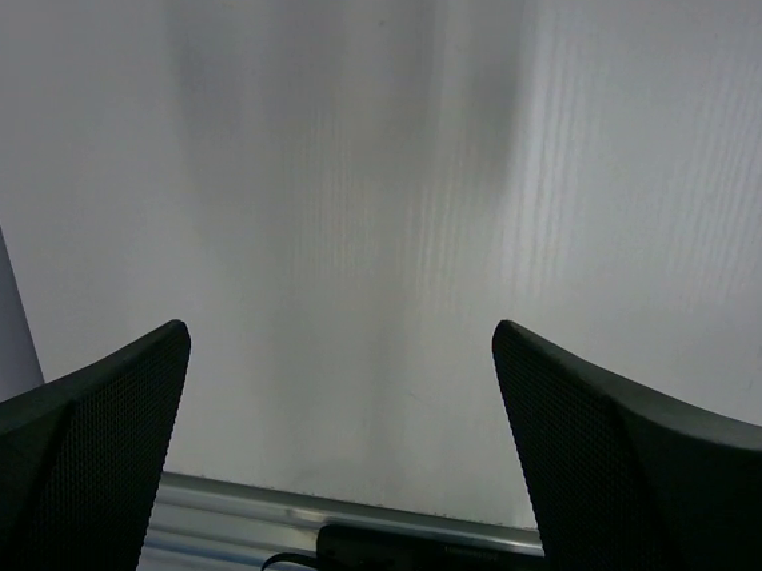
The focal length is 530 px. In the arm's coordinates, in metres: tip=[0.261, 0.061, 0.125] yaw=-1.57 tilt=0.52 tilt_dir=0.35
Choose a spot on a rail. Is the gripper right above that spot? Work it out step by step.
Rail: at (322, 504)
Spot straight below the gripper: (387, 223)
Gap right in the image ≈ -0.038 m
Gap up in the image ≈ -0.195 m
Image right, in the arm's axes = (cos(yaw), sin(yaw)) = (cos(-1.57), sin(-1.57)) = (0.001, -1.000)
Image up, in the arm's axes = (-sin(yaw), cos(yaw)) = (1.000, 0.001)
Move = gap right × image right + gap up × image up = -0.038 × (0.001, -1.000) + (-0.195) × (1.000, 0.001) = (-0.195, 0.038) m
Goal = tip + move = (0.261, 0.061) + (-0.195, 0.038) = (0.066, 0.099) m
Distance to move = √((-0.195)² + 0.038²) = 0.199 m
Lined up (within 0.02 m)? 0.199 ≥ 0.02, so no
